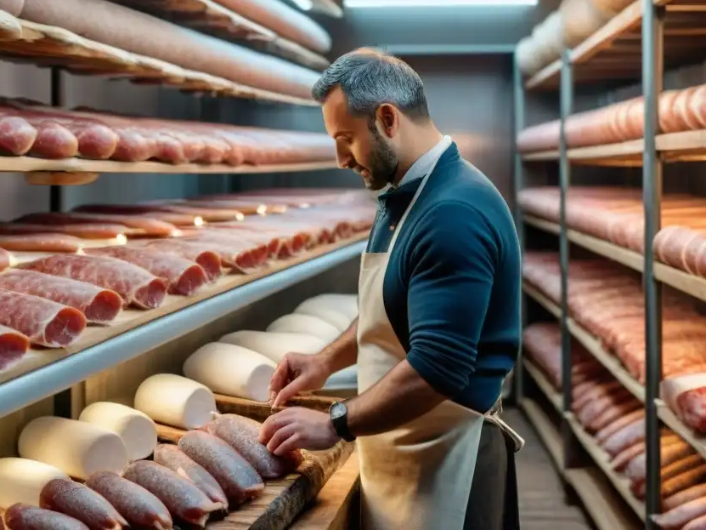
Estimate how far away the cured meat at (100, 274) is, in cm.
219.9
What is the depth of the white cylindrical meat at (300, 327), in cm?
383.6
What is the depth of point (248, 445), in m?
2.305
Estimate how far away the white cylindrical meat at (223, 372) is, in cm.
299.6
